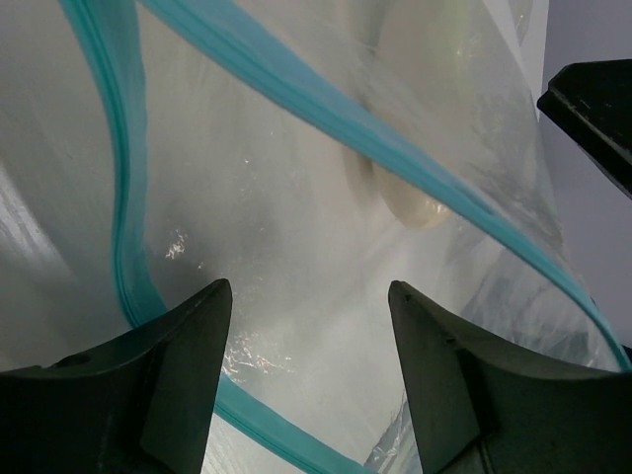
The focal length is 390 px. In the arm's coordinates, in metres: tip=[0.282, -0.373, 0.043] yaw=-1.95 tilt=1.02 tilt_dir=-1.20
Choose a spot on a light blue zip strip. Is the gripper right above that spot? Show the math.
Light blue zip strip: pixel (104, 24)
Going straight down, the gripper lands at: (254, 271)
Offset right in the image ≈ -0.054 m
Offset up in the image ≈ 0.087 m
Image right, in the arm's axes = (cos(yaw), sin(yaw)) = (cos(-1.95), sin(-1.95)) = (-0.370, -0.929)
Image up, in the arm's axes = (-sin(yaw), cos(yaw)) = (0.929, -0.370)
Move = offset right × image right + offset up × image up = -0.054 × (-0.370, -0.929) + 0.087 × (0.929, -0.370) = (0.101, 0.018) m
New position = tip + move = (0.282, -0.373) + (0.101, 0.018) = (0.383, -0.355) m
Length of the move = √(0.101² + 0.018²) = 0.103 m
Lined up (within 0.02 m)? 0.103 ≥ 0.02, so no
